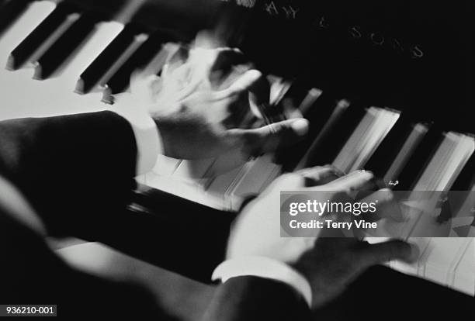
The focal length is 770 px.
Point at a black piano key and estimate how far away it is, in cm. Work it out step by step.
Location: (313, 131)
Endpoints: (282, 170), (332, 95)
Span in pixels = √((332 - 282)² + (170 - 95)²) = 90 px
Physical span ≈ 8.5 cm
Depth = focal length · physical span / span in pixels = 770 · 8.5 / 90 = 72.7 cm
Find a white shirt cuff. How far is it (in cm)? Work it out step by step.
Location: (264, 272)
Endpoints: (220, 264), (309, 284)
Span in pixels = √((309 - 220)² + (284 - 264)²) = 91 px
Physical span ≈ 7.5 cm
Depth = focal length · physical span / span in pixels = 770 · 7.5 / 91 = 63.5 cm
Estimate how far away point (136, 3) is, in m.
0.81
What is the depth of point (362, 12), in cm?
70.7
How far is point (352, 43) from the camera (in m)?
0.72
